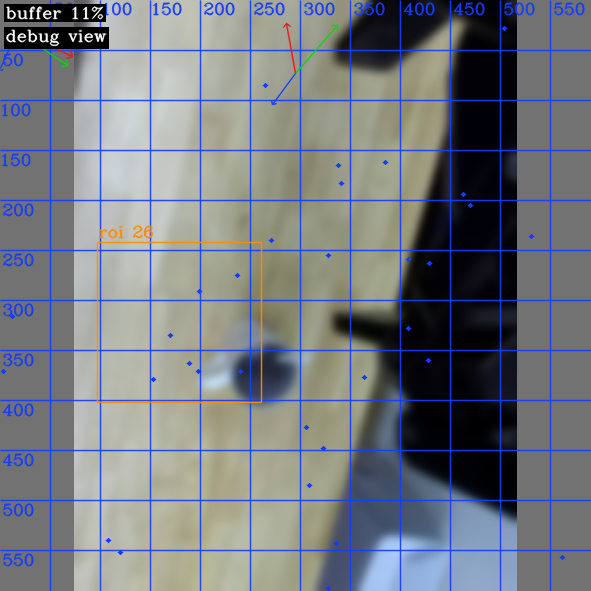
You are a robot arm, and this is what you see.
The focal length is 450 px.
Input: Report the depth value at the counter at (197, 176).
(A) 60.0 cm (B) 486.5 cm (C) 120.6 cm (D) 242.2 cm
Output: (A) 60.0 cm
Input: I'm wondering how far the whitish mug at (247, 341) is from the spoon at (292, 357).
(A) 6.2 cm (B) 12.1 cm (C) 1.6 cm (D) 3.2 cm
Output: (A) 6.2 cm
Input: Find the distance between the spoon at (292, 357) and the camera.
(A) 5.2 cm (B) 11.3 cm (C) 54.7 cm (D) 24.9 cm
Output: (C) 54.7 cm
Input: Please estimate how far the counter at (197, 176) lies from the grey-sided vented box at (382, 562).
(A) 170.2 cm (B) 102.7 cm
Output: (B) 102.7 cm
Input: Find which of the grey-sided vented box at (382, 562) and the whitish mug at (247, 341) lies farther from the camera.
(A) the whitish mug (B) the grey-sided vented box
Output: (B) the grey-sided vented box
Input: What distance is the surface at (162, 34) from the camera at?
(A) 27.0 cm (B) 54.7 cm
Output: (B) 54.7 cm
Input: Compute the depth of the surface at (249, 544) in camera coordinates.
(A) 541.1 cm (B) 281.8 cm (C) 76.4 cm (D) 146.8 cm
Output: (C) 76.4 cm
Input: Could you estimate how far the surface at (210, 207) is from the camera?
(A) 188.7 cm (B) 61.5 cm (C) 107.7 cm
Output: (B) 61.5 cm
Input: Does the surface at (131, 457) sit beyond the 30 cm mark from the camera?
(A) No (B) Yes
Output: (B) Yes
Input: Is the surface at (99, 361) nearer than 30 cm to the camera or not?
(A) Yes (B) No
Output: (B) No
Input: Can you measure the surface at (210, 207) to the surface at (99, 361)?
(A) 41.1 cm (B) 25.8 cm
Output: (B) 25.8 cm
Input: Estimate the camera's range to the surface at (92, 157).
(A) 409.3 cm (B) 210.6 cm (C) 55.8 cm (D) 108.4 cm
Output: (C) 55.8 cm
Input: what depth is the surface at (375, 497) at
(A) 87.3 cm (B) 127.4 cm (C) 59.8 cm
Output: (B) 127.4 cm
